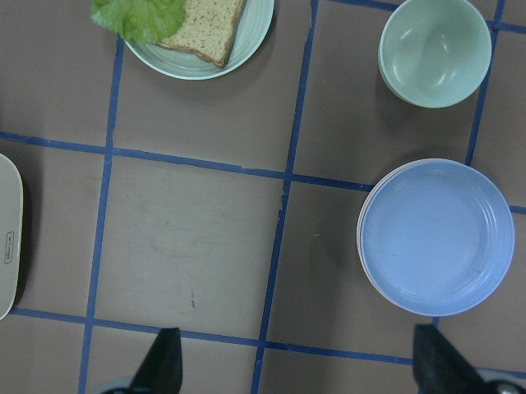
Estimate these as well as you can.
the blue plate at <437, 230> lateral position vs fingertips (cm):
right: 22
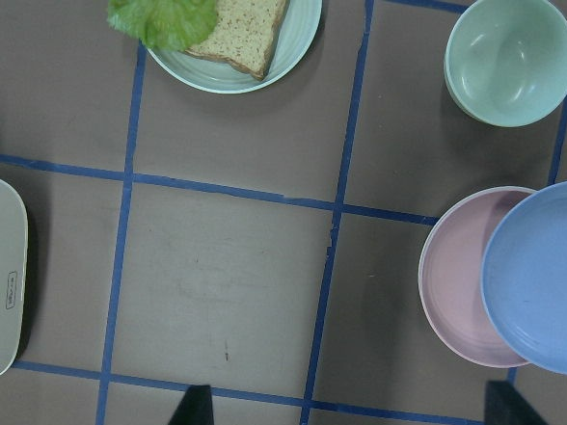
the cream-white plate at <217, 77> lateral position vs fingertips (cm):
left: 12
